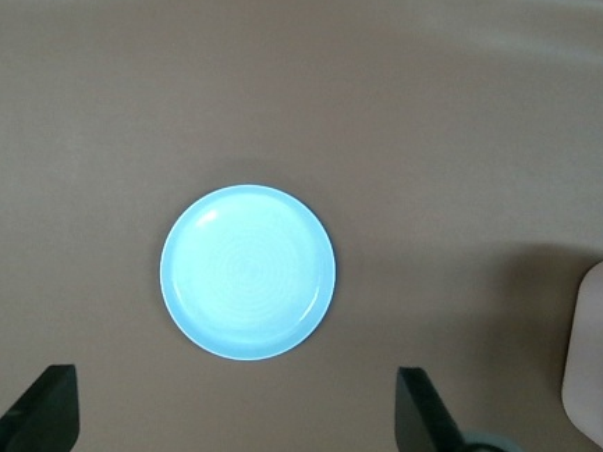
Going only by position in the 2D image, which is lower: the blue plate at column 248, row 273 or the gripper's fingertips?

the gripper's fingertips

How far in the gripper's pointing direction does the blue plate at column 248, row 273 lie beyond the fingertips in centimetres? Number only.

41.7

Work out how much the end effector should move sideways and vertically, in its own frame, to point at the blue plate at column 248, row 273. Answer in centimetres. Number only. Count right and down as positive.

-1.4, 6.1

